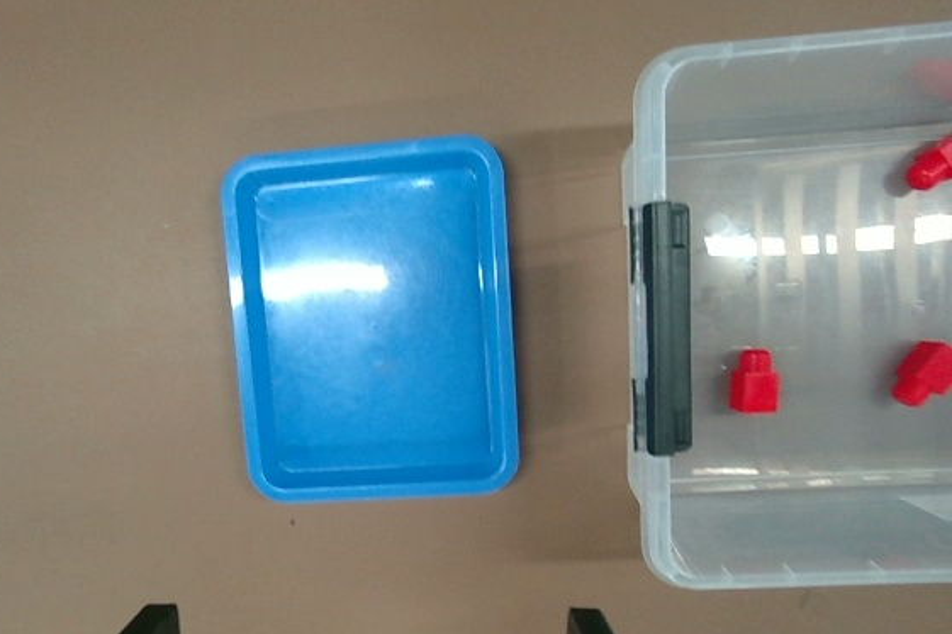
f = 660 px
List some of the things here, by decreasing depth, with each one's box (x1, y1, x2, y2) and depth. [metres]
blue plastic tray: [222, 137, 519, 500], 0.643 m
clear plastic bin: [624, 24, 952, 588], 0.607 m
red plastic piece: [730, 349, 781, 414], 0.591 m

